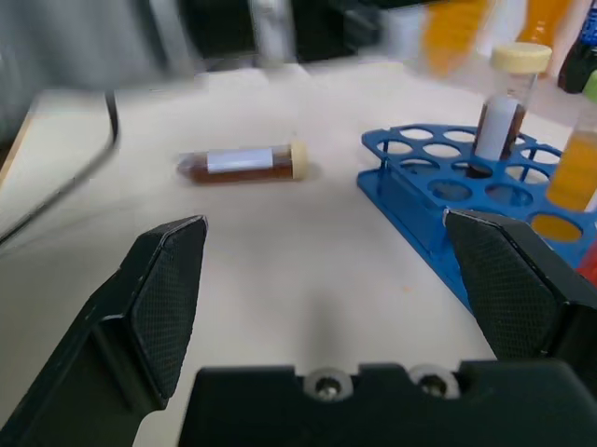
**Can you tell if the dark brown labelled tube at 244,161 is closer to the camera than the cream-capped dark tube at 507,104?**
nope

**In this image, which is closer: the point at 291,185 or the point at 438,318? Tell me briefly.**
The point at 438,318, I think.

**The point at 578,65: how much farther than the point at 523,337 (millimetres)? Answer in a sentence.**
The point at 578,65 sits 429 mm further back.

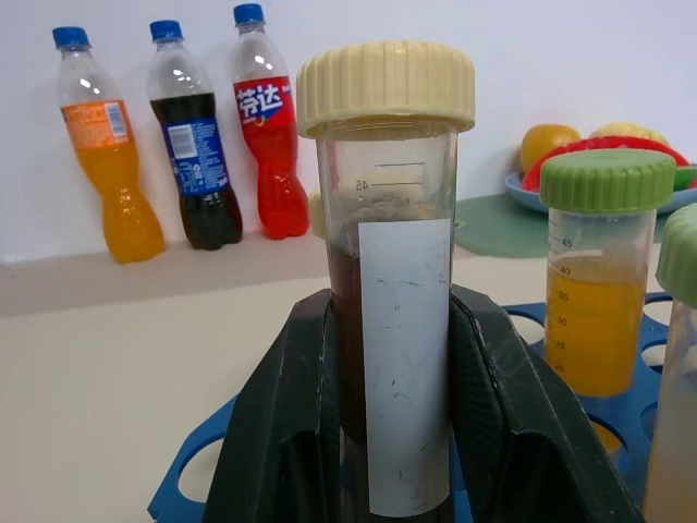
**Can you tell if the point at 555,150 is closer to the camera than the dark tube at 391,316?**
nope

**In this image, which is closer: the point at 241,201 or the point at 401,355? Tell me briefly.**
The point at 401,355, I think.

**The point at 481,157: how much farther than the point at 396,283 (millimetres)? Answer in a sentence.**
The point at 481,157 sits 466 mm further back.

